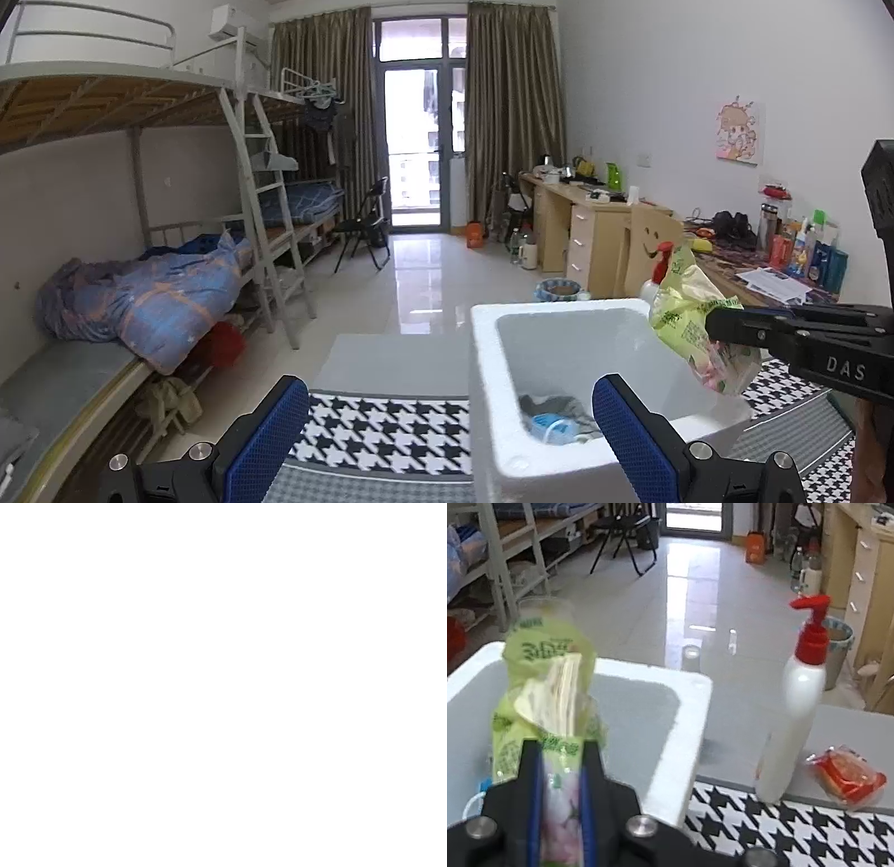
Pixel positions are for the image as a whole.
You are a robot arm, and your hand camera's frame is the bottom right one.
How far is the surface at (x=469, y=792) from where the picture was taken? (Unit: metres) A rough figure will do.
0.25 metres.
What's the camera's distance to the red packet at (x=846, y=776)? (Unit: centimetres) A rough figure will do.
38 centimetres.
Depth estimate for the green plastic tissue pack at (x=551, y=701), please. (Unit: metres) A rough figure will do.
0.12 metres.
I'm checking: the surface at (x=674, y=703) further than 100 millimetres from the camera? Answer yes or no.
Yes.
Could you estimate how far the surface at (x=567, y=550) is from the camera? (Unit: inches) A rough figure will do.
117 inches.
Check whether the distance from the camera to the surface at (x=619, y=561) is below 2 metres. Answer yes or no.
No.
